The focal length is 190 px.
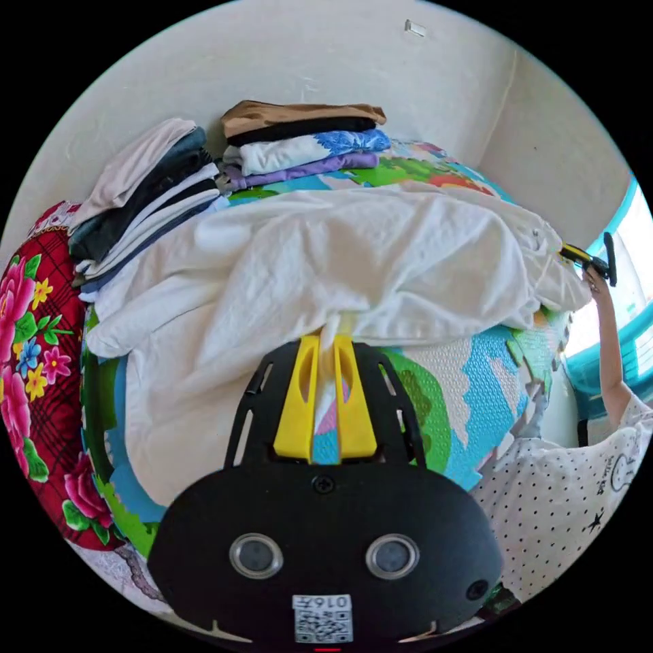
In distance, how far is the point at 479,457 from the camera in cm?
19.2

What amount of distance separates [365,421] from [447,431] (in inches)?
8.74

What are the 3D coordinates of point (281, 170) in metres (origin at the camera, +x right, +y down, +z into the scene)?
(-0.122, -0.419, 0.380)

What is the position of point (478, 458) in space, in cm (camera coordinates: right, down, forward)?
(22.0, 18.5, 19.2)

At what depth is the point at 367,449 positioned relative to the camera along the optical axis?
0.061 m

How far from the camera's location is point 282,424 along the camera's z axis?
69 millimetres

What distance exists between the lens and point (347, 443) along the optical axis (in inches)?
2.47

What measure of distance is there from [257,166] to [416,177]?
0.492 m

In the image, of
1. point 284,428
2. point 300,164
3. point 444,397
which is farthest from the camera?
point 300,164

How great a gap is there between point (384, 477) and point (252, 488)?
40mm

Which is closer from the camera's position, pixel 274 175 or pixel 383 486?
pixel 383 486

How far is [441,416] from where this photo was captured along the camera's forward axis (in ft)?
0.704

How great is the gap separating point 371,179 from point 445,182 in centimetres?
30.1

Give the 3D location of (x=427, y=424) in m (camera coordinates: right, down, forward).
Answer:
(0.128, 0.118, 0.212)

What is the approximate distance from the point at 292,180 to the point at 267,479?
594 millimetres

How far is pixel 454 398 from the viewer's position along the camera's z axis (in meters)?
0.223

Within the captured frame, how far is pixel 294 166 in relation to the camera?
380mm

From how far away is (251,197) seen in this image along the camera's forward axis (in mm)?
381

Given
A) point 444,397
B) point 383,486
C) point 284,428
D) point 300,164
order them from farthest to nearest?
1. point 300,164
2. point 444,397
3. point 284,428
4. point 383,486

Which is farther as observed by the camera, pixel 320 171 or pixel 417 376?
pixel 320 171

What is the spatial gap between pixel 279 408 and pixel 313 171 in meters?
0.593

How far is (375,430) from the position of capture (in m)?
0.067
